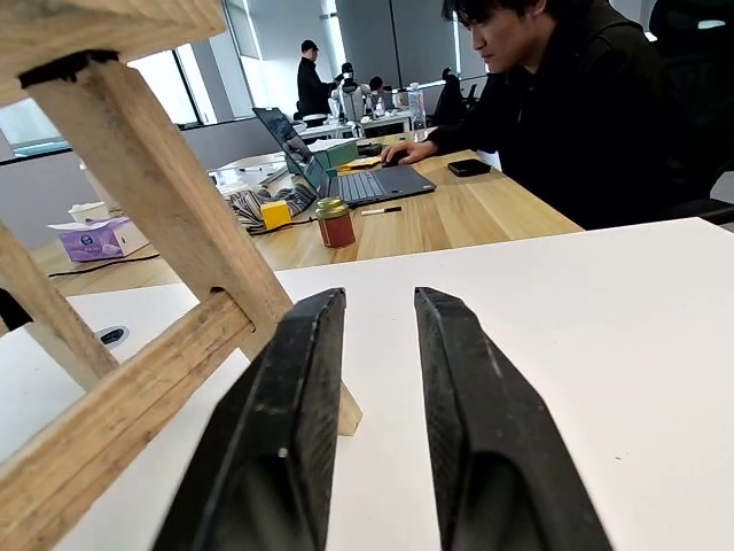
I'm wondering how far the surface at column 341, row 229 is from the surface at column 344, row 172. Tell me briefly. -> Looks like 672 millimeters.
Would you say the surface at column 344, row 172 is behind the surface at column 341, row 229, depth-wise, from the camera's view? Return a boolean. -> true
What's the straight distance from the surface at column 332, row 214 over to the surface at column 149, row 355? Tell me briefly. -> Around 448 millimeters, point to point.
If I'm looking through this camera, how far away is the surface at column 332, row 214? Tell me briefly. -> About 541 millimeters from the camera.
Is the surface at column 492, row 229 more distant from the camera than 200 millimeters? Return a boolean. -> true
